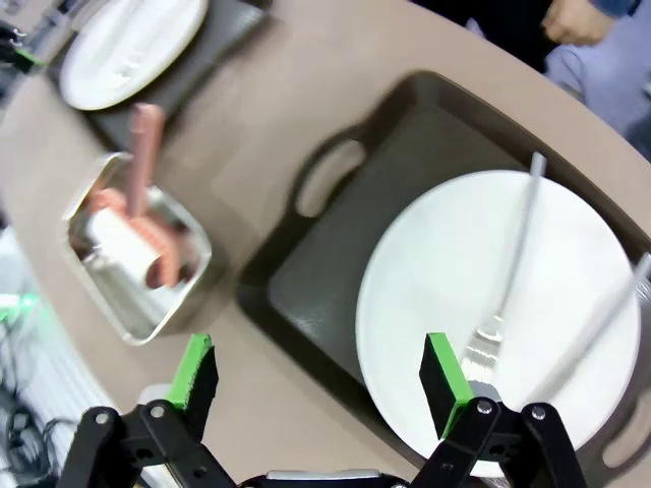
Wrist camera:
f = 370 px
For the surface at x=169, y=78 versus the surface at x=523, y=143, closer to the camera is the surface at x=523, y=143.
For the tray seen at x=326, y=264 versus the surface at x=461, y=467, closer to the camera is the surface at x=461, y=467.
For the surface at x=312, y=309 versus the surface at x=192, y=46, closer to the camera is the surface at x=312, y=309.
